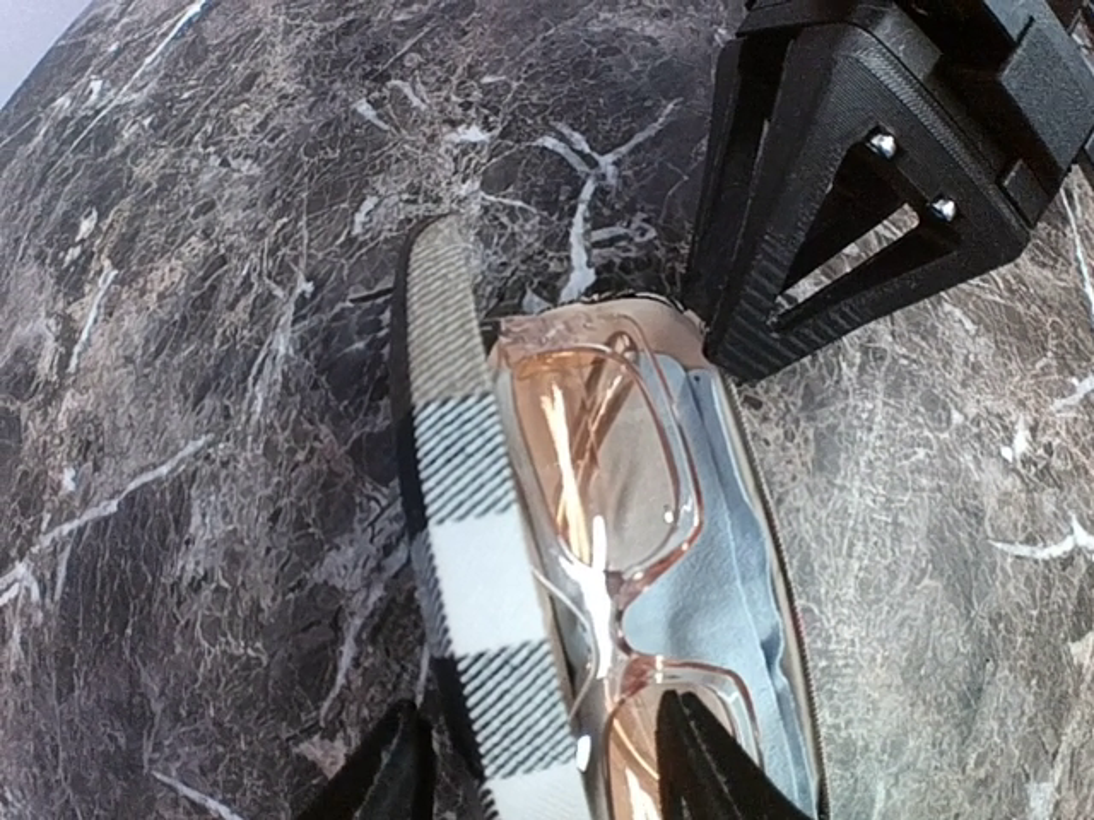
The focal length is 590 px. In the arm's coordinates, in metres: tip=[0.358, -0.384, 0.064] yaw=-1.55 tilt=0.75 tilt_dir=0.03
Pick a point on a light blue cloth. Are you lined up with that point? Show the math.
Light blue cloth: pixel (727, 566)
Going straight down, the gripper lands at: (548, 687)
Error right in the image ≈ 0.040 m
Error up in the image ≈ 0.027 m
Image right, in the arm's axes = (cos(yaw), sin(yaw)) = (cos(-1.55), sin(-1.55)) = (0.021, -1.000)
Image up, in the arm's axes = (-sin(yaw), cos(yaw)) = (1.000, 0.021)
Move = error right × image right + error up × image up = 0.040 × (0.021, -1.000) + 0.027 × (1.000, 0.021) = (0.028, -0.039) m
New position = tip + move = (0.358, -0.384) + (0.028, -0.039) = (0.386, -0.423) m
Length of the move = √(0.028² + (-0.039)²) = 0.048 m
Lined up (within 0.02 m)? 0.048 ≥ 0.02, so no
